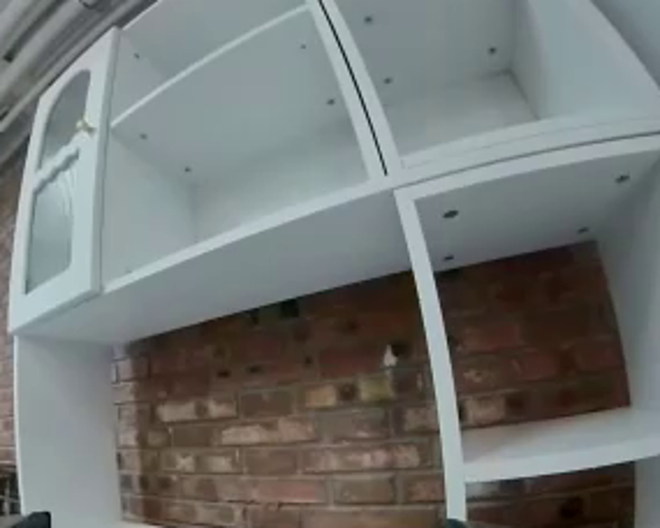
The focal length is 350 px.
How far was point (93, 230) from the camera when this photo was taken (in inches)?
17.88

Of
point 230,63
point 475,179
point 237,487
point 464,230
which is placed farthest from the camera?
point 237,487

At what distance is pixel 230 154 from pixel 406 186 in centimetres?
47.8

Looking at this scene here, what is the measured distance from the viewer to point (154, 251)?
0.578 meters

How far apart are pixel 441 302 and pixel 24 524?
62.2cm

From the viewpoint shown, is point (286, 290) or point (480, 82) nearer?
point (286, 290)

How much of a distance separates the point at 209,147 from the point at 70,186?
0.275m

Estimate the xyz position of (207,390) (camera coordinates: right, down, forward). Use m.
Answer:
(-0.257, 0.265, 0.675)

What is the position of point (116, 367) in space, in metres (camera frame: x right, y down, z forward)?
(-0.553, 0.254, 0.768)

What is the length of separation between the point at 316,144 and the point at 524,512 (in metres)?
0.737

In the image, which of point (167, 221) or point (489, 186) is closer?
point (489, 186)

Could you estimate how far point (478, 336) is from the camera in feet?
1.881

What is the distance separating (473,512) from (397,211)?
19.03 inches

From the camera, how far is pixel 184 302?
0.530 m

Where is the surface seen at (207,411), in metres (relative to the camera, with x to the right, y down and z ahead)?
(-0.254, 0.309, 0.659)

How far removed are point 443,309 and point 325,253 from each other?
10.31 inches

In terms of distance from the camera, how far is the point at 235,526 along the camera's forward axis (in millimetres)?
556

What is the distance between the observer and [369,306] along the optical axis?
64.1 cm

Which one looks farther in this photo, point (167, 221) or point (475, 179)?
point (167, 221)

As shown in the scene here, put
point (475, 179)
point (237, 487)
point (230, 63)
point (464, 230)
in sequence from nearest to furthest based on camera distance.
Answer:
point (475, 179), point (464, 230), point (230, 63), point (237, 487)

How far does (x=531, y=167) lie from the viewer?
1.022ft

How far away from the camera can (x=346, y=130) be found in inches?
26.82

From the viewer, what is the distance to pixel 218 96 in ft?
1.871
